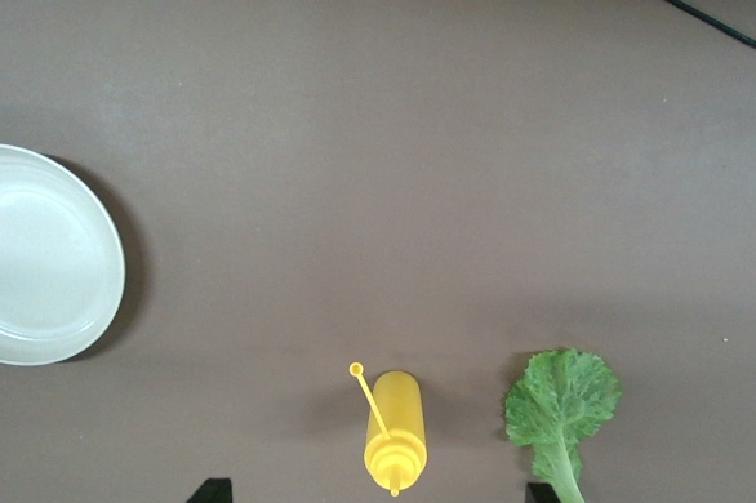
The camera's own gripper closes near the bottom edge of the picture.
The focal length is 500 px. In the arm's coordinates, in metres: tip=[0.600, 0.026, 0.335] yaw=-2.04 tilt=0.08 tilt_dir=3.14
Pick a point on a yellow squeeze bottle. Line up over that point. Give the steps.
Yellow squeeze bottle: pixel (396, 448)
Going straight down, the gripper lands at: (389, 308)
Gap right in the picture ≈ 0.005 m
Gap up in the picture ≈ -0.077 m
Picture right, in the arm's axes = (cos(yaw), sin(yaw)) = (cos(-2.04), sin(-2.04)) = (-0.452, -0.892)
Picture up, in the arm's axes = (-sin(yaw), cos(yaw)) = (0.892, -0.452)
Move = gap right × picture right + gap up × picture up = 0.005 × (-0.452, -0.892) + (-0.077) × (0.892, -0.452) = (-0.071, 0.030) m
Goal = tip + move = (0.600, 0.026) + (-0.071, 0.030) = (0.529, 0.056) m
Length of the move = √((-0.071)² + 0.030²) = 0.077 m
Lined up to begin with (within 0.02 m)? 0.077 ≥ 0.02, so no
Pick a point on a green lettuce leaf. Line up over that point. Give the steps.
Green lettuce leaf: pixel (565, 394)
Going straight down, the gripper lands at: (389, 308)
Gap right in the picture ≈ 0.176 m
Gap up in the picture ≈ -0.088 m
Picture right, in the arm's axes = (cos(yaw), sin(yaw)) = (cos(-2.04), sin(-2.04)) = (-0.452, -0.892)
Picture up, in the arm's axes = (-sin(yaw), cos(yaw)) = (0.892, -0.452)
Move = gap right × picture right + gap up × picture up = 0.176 × (-0.452, -0.892) + (-0.088) × (0.892, -0.452) = (-0.158, -0.117) m
Goal = tip + move = (0.600, 0.026) + (-0.158, -0.117) = (0.442, -0.091) m
Length of the move = √((-0.158)² + (-0.117)²) = 0.197 m
Lined up to begin with (within 0.02 m)? 0.197 ≥ 0.02, so no
